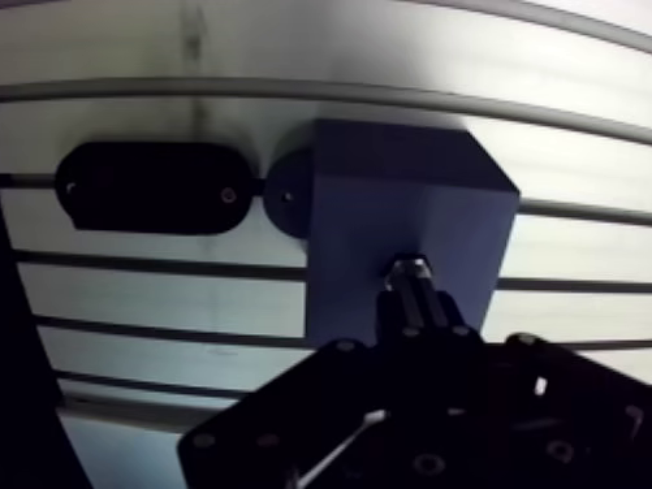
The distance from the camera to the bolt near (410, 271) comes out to 0.176 metres.
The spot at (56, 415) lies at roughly 0.319 metres from the camera.
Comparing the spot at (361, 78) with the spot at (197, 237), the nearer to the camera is the spot at (361, 78).
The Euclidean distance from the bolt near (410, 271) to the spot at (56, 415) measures 0.297 metres.
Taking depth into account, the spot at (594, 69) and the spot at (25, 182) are 0.307 metres apart.
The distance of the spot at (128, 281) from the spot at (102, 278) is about 0.017 metres.
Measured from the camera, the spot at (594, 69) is 0.210 metres away.
